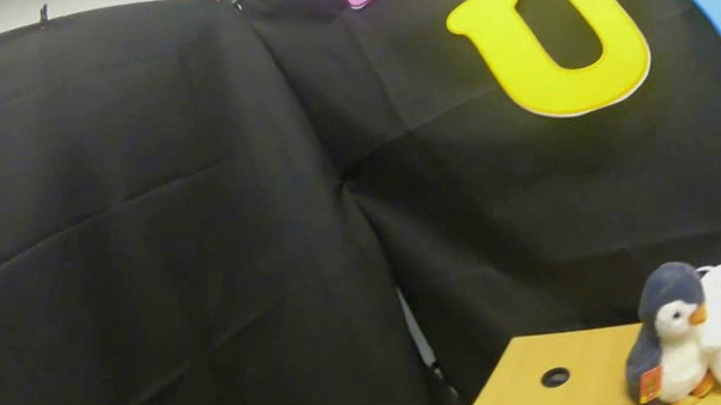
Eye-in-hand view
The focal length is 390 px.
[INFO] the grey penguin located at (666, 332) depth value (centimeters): 34
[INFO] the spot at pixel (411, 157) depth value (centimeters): 84
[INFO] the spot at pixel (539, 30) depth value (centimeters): 56
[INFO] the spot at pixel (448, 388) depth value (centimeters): 101
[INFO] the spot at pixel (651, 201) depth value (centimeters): 53
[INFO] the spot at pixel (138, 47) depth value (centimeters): 72
